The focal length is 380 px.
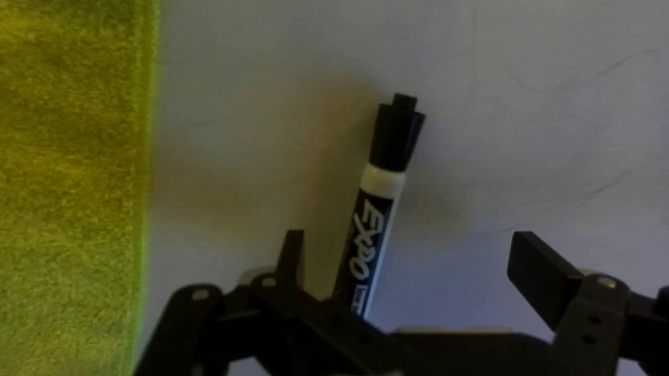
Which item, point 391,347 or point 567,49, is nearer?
point 391,347

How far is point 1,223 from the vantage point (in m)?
0.162

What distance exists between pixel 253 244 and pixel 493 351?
112 mm

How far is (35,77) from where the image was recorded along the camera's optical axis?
5.61 inches

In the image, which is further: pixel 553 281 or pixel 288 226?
pixel 288 226

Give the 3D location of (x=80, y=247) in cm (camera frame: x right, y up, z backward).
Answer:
(-11.2, -2.5, -16.8)

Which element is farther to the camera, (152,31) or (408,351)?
(152,31)

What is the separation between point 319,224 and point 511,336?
93 millimetres

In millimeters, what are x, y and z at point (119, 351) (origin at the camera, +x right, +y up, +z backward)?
(-106, -79, -188)

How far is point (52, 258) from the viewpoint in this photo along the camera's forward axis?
16.9 centimetres

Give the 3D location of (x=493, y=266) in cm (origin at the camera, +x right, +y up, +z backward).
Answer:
(7.3, -3.6, -17.9)

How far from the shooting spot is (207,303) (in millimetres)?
103

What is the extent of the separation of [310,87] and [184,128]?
5.4cm

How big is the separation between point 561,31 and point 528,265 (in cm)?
9.0

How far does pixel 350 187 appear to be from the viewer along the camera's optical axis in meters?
0.165

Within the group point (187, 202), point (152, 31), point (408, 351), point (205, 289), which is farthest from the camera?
point (187, 202)

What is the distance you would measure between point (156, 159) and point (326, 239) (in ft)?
0.262

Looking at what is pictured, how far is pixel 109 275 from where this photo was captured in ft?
0.572

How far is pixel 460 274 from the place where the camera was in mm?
180

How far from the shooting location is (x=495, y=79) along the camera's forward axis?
152 mm

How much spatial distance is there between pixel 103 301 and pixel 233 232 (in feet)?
0.234

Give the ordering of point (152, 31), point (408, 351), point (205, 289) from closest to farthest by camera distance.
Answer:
1. point (408, 351)
2. point (205, 289)
3. point (152, 31)

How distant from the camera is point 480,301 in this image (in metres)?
0.185
